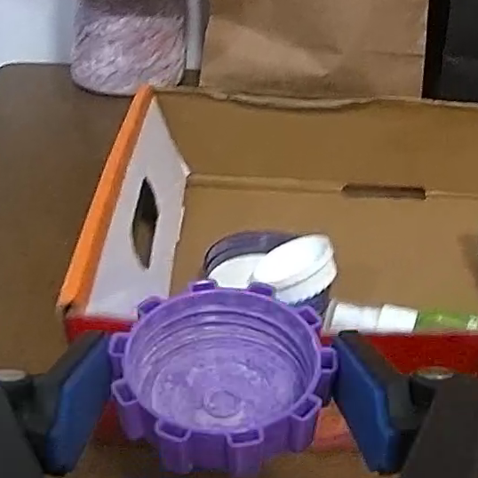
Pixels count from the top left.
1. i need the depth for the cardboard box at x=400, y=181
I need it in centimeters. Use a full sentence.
From where the picture was taken, the cardboard box at x=400, y=181 is about 45.9 cm away.
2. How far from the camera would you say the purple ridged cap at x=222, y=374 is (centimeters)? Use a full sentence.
The purple ridged cap at x=222, y=374 has a depth from the camera of 15.0 cm.
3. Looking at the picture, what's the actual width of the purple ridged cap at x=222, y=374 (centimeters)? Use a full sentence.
From the image, the width of the purple ridged cap at x=222, y=374 is estimated at 4.7 cm.
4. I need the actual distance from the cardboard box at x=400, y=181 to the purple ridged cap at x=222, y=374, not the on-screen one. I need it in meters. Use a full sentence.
Measured point to point, the cardboard box at x=400, y=181 and the purple ridged cap at x=222, y=374 are 0.335 m apart.
